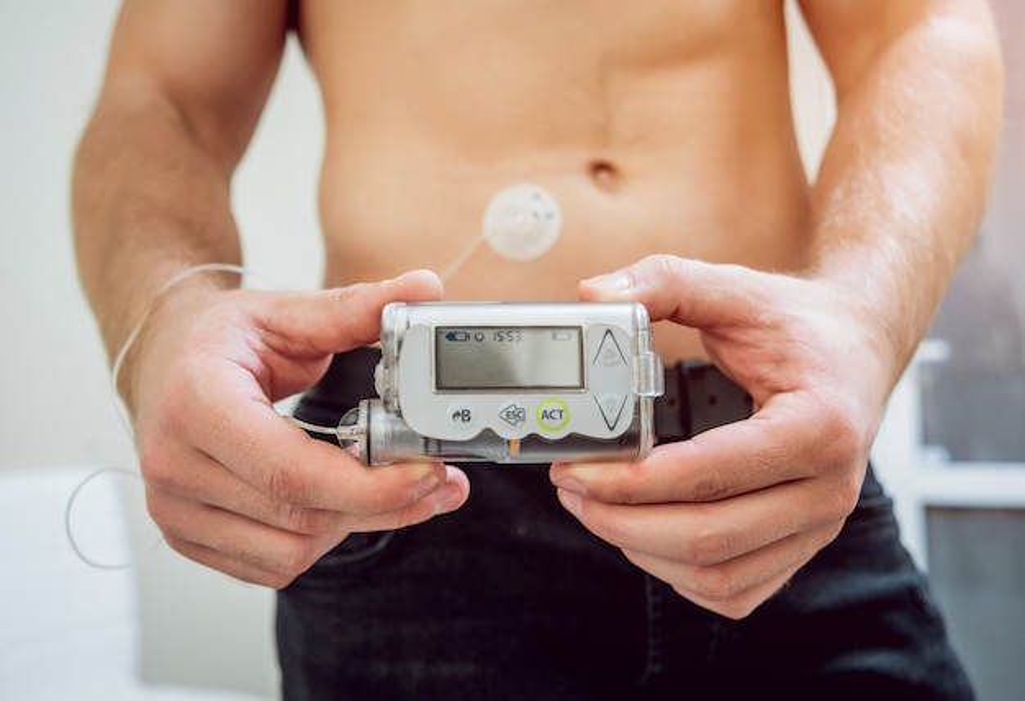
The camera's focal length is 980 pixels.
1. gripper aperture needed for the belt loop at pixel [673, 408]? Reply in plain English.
The true width of the belt loop at pixel [673, 408] is 1.5 centimeters.
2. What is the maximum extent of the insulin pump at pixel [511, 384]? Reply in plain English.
The physical length of the insulin pump at pixel [511, 384] comes to roughly 10.0 centimeters.
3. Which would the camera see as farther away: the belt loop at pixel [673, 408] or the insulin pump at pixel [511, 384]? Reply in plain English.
Of the belt loop at pixel [673, 408] and the insulin pump at pixel [511, 384], the more distant from the viewpoint is the belt loop.
